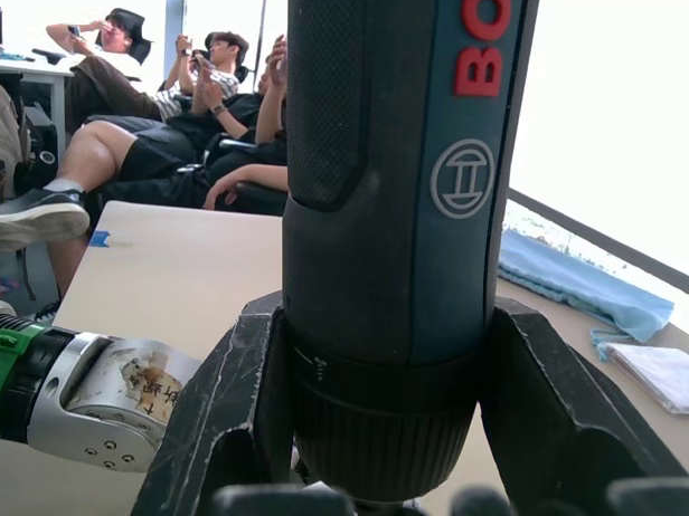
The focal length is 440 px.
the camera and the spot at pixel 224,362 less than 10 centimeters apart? yes
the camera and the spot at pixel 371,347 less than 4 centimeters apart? no
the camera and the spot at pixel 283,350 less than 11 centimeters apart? yes
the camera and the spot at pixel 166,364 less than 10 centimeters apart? no
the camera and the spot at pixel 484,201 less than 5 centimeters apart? no
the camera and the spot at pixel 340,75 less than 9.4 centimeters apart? yes
